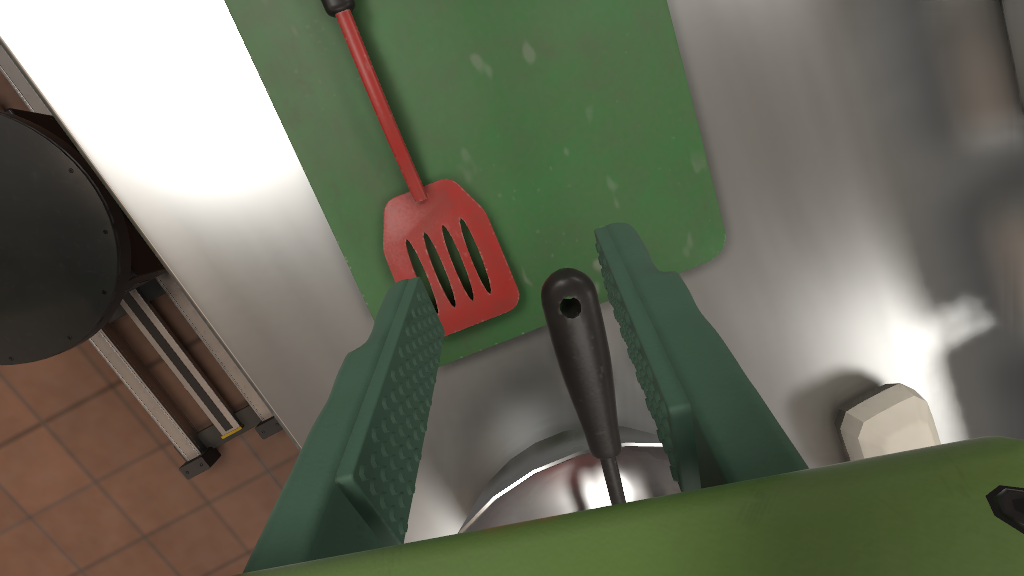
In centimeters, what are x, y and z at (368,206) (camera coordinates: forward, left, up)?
(30.2, 9.5, 5.4)

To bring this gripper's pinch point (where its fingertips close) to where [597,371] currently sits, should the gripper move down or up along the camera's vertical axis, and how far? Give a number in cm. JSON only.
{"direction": "down", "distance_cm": 4.5}

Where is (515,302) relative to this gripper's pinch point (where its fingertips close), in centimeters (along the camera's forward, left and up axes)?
(16.9, -0.2, -1.6)

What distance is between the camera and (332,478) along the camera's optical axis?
3.02 inches

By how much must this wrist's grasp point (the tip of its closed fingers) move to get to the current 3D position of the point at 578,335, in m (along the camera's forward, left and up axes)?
(0.053, -0.028, -0.027)

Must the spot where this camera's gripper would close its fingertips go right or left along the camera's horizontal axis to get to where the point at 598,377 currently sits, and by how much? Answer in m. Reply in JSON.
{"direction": "right", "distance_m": 0.040}

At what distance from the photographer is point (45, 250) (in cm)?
86.2

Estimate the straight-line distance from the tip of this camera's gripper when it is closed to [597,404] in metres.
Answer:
0.109

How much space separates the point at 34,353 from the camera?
2.948 feet

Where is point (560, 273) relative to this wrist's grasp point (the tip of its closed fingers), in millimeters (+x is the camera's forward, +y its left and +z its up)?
(44, -20, 0)

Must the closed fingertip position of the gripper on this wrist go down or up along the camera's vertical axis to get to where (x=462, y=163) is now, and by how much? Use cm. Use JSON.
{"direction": "up", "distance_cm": 7.7}

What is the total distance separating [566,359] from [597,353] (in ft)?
0.047

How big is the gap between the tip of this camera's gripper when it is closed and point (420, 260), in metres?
0.173

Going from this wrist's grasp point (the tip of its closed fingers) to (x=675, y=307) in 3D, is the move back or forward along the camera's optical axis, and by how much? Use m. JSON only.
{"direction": "back", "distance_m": 0.058}

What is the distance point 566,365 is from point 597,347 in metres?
0.017

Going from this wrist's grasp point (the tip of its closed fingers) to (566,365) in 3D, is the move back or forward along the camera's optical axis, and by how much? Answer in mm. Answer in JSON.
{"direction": "forward", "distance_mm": 64}

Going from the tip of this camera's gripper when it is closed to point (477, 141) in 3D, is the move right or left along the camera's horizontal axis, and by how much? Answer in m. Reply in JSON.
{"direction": "left", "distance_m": 0.024}

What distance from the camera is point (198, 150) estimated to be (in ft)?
0.965

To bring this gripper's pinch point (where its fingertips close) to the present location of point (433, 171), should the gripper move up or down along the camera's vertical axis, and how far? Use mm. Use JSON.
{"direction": "up", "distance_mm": 71}

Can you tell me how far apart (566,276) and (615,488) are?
0.152m
